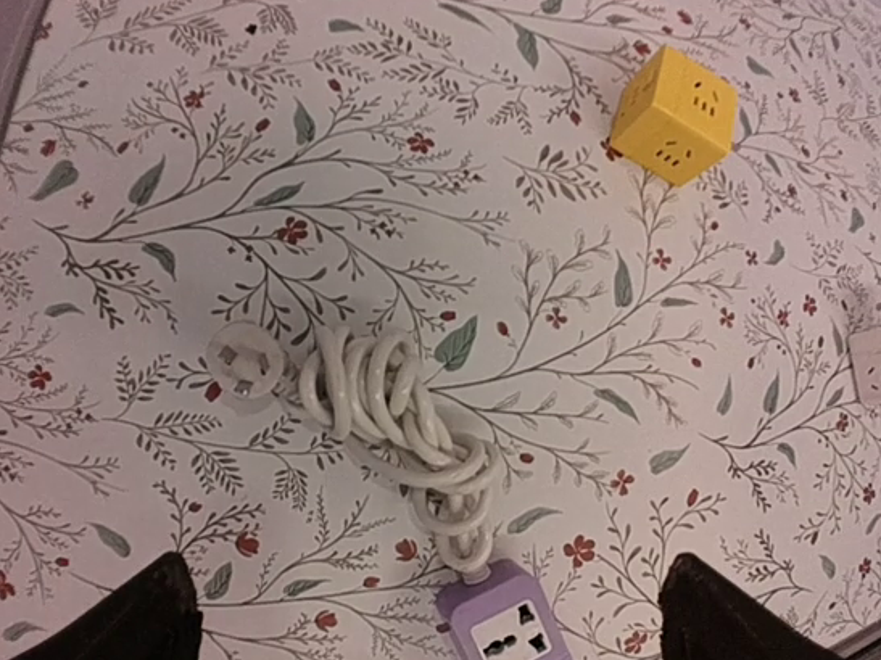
**Which sideways direction, as seen in the image, moves the gripper toward the yellow cube socket?
1) left 2) right**
2

**which way should the gripper go, right or left, to give the purple power strip more room?
1) right 2) left**
2

**If we drive the gripper forward 40 cm, do the fingertips go past the point where they'd be even with the yellow cube socket?
1) Yes 2) No**
1

**If someone slid the purple power strip over to the yellow cube socket, would it travel up or down in the frame?
1) up 2) down**
1

